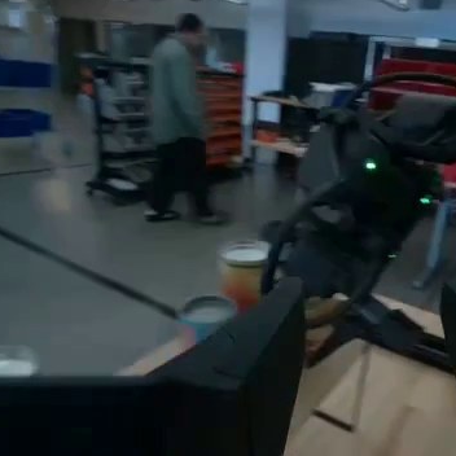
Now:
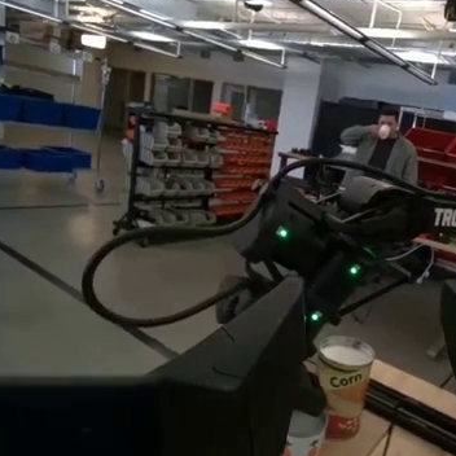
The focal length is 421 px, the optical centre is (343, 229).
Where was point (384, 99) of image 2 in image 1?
[354, 30]
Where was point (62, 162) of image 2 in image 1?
[20, 125]
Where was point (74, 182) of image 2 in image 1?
[37, 145]
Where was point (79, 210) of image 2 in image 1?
[45, 174]
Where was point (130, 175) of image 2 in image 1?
[95, 133]
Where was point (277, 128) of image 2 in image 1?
[245, 71]
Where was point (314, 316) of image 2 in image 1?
moved
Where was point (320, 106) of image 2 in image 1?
[288, 43]
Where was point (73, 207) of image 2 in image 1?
[38, 172]
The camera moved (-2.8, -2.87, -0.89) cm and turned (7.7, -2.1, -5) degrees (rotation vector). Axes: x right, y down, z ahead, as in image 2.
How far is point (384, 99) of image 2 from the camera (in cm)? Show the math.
Same point in image 1: (354, 30)
Lens distortion: small
Without the rotation = (354, 30) rotated by (-7.7, 2.1, 5) degrees = (383, 97)
Parallax in y = 97 − 99 = -2 px, too small to triangulate
Estimated depth ≈ 551.1 cm
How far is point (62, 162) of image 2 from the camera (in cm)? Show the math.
Same point in image 1: (20, 125)
Lens distortion: small
Without the rotation = (20, 125) rotated by (-7.7, 2.1, 5) degrees = (59, 160)
Parallax in x = 59 − 62 = -3 px, too small to triangulate
Estimated depth ≈ 502.4 cm
